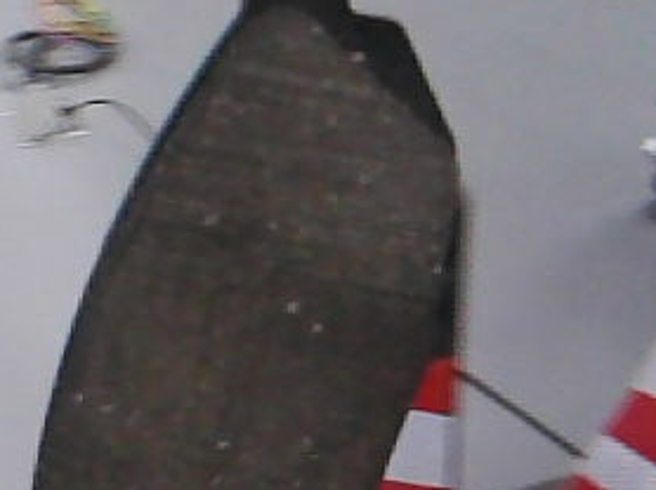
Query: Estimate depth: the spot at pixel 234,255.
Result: 13.2 cm
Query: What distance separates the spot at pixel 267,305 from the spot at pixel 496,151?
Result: 182.9 cm
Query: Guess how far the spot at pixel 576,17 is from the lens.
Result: 229.3 cm
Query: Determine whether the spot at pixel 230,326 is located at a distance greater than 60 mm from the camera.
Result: yes
